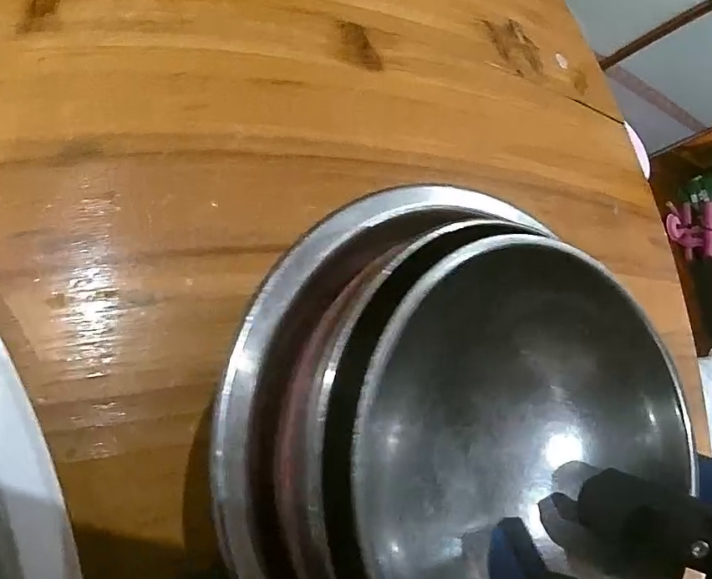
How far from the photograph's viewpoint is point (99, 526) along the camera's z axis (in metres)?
0.12

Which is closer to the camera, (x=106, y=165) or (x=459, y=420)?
(x=459, y=420)

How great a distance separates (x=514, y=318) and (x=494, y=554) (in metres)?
0.06

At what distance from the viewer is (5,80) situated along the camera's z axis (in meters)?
0.14

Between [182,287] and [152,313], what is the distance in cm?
1.2

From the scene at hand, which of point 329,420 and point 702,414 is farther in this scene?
point 702,414

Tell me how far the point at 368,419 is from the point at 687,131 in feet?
6.79

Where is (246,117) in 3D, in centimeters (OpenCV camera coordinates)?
(-4.0, -6.4, 17.9)

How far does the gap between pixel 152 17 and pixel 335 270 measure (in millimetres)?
146

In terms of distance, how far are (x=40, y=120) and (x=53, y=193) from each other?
30 mm

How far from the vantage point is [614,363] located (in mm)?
135

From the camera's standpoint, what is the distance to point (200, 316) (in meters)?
0.15

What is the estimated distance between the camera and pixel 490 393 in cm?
13.0

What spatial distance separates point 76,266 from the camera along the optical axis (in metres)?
0.14

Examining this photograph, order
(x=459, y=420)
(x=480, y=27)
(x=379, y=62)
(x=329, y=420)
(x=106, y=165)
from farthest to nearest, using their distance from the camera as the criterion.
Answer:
1. (x=480, y=27)
2. (x=379, y=62)
3. (x=106, y=165)
4. (x=459, y=420)
5. (x=329, y=420)

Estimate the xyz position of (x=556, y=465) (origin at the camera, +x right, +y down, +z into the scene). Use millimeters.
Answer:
(58, 49, 133)

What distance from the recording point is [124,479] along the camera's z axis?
0.12 m

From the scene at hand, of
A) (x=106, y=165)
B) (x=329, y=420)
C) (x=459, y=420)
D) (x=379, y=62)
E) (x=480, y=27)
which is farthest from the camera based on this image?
(x=480, y=27)

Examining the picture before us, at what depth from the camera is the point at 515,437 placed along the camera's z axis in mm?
131

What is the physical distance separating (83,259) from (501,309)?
4.64 inches

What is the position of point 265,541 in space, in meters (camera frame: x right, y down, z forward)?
(-0.018, 0.047, 0.087)

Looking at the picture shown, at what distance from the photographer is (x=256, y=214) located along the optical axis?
16.8cm

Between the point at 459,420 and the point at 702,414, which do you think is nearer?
the point at 459,420
